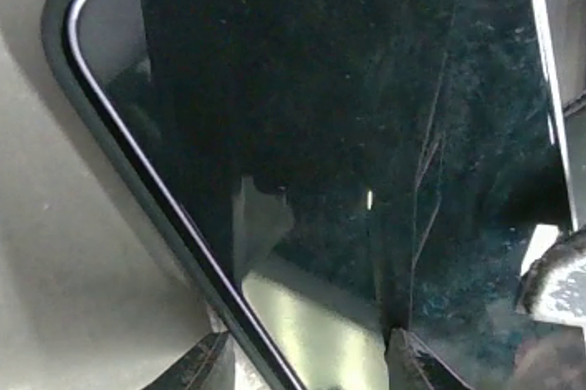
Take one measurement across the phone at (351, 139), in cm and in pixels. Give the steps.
Real span: about 8.6 cm
Edge pixels: (173, 245), (546, 24)
Apparent span = sqrt((546 - 173)^2 + (245 - 24)^2) = 434 px
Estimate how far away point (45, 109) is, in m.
0.11
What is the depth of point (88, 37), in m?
0.10
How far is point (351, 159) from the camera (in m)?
0.13
